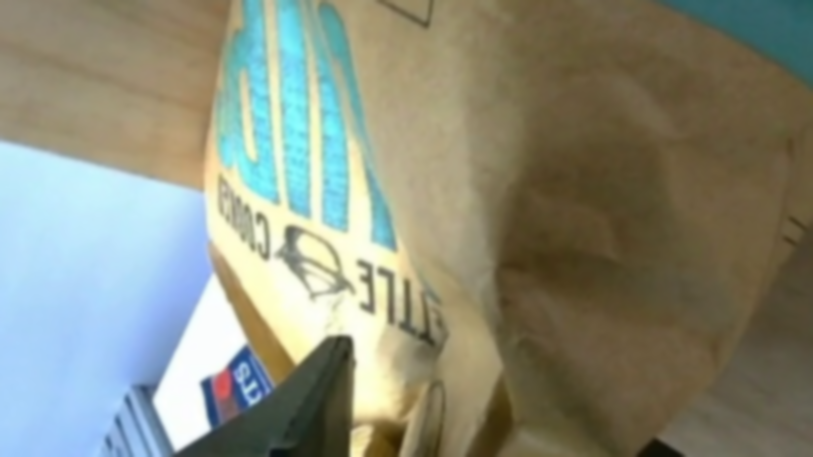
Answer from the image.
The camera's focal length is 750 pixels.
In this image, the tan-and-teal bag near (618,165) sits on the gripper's right.
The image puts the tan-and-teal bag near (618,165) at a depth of 9cm.
